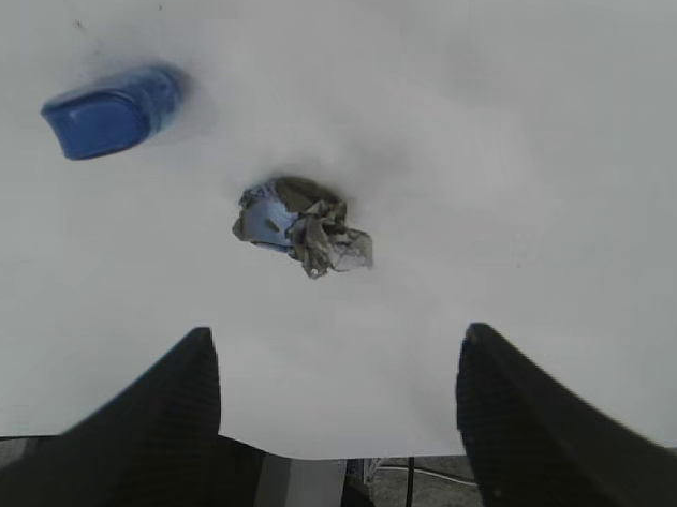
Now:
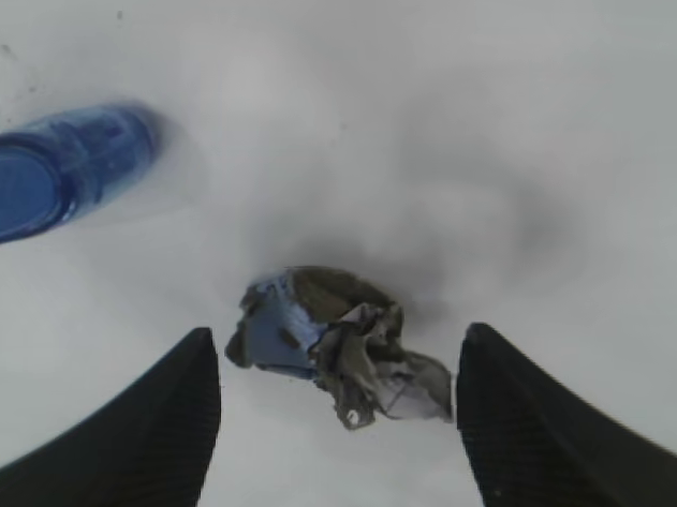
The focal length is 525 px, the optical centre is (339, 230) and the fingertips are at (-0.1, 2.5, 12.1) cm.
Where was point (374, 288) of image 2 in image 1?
[328, 191]
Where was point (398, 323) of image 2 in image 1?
[343, 212]
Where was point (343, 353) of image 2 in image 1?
[308, 233]
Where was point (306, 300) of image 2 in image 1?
[284, 197]
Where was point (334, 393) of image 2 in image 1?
[302, 259]
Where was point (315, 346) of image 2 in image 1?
[290, 229]
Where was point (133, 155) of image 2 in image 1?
[173, 102]
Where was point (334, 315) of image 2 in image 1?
[302, 207]
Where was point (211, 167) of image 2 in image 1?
[219, 110]
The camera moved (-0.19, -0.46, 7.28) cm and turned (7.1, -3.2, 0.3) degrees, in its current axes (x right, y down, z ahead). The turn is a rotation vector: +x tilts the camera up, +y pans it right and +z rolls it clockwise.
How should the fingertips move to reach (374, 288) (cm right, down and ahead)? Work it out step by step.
Match in image 1: (328, 191)
Lens distortion: small
Without the rotation = (328, 191) rotated by (-7.1, 3.2, -0.3) degrees = (357, 256)
Shift in y = 256 − 288 = -32 px
Pixels from centre = 256 − 230 = 26 px
Depth = (focal length × move down − pixels from centre × move ahead) / shift = (525 × (-0.46) − 26 × 7.28) / (-32) = (-241.5 − 189.28) / (-32) = -430.78 / (-32) = 13.5 cm
Right of the camera = (x − centre x) × depth / focal length = (374 − 339) × 13.5 / 525 = 0.9 cm
Down from the camera = (y − centre y) × depth / focal length = (288 − 230) × 13.5 / 525 = 1.5 cm
From the fingertips = (right, down, depth) − fingertips = (0.9, 1.5, 13.5) − (-0.1, 2.5, 12.1) = (1.0, -1.0, 1.4) cm
Between the fingers? no
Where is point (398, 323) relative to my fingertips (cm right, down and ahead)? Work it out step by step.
Match in image 1: (343, 212)
Lens distortion: small
Without the rotation = (343, 212) rotated by (-7.1, 3.2, -0.3) degrees = (373, 277)
Shift in y = 277 − 323 = -46 px
Pixels from centre = 277 − 230 = 47 px
Depth = (focal length × move down − pixels from centre × move ahead) / shift = (525 × (-0.46) − 47 × 7.28) / (-46) = (-241.5 − 342.16) / (-46) = -583.66 / (-46) = 12.7 cm
Right of the camera = (x − centre x) × depth / focal length = (398 − 339) × 12.7 / 525 = 1.4 cm
Down from the camera = (y − centre y) × depth / focal length = (323 − 230) × 12.7 / 525 = 2.2 cm
From the fingertips = (right, down, depth) − fingertips = (1.4, 2.2, 12.7) − (-0.1, 2.5, 12.1) = (1.5, -0.3, 0.6) cm
Between the fingers? maybe
